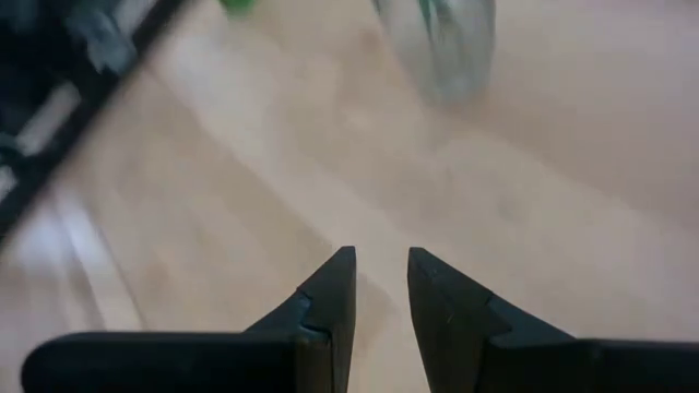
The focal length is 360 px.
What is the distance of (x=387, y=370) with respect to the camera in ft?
0.787

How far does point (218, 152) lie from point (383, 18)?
25.1 centimetres

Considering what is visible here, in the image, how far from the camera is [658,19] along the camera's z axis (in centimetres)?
23.9

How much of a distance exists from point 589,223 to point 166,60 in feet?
1.902

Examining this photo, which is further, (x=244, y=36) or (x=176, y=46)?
(x=176, y=46)

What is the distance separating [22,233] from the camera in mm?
552

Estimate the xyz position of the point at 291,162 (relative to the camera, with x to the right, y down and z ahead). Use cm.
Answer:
(-5.9, -3.6, 34.6)

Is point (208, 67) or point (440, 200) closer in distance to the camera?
point (440, 200)

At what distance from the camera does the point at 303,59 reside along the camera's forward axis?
0.390 metres

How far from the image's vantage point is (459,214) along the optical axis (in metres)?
0.255

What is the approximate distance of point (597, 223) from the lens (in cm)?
21.5

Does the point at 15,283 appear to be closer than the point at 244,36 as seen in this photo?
No

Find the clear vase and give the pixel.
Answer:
(442, 45)

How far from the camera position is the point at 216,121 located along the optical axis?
1.387 ft

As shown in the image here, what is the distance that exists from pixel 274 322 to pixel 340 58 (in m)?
0.347

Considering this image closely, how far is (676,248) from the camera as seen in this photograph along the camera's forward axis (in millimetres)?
194

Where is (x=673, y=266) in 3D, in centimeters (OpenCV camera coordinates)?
(17.7, 3.8, 19.2)

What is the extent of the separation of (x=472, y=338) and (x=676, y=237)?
0.208 metres
